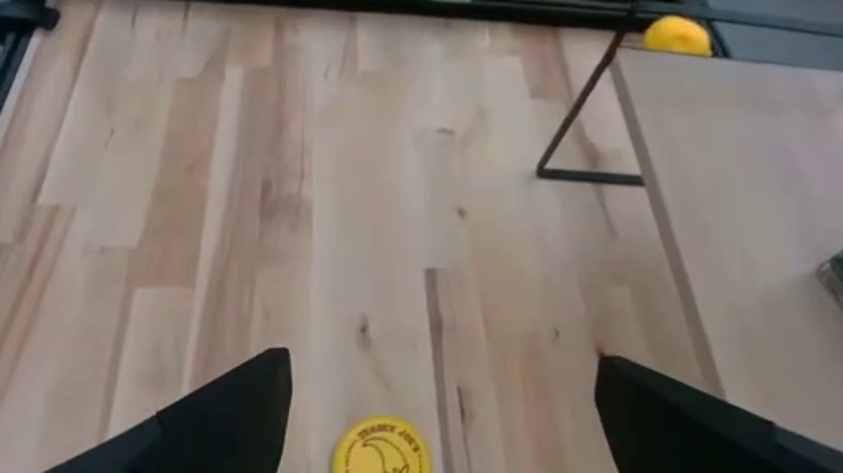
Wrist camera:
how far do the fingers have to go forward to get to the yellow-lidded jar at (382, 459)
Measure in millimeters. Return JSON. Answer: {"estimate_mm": 112}
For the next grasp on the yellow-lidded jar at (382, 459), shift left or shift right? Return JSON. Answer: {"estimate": "left"}
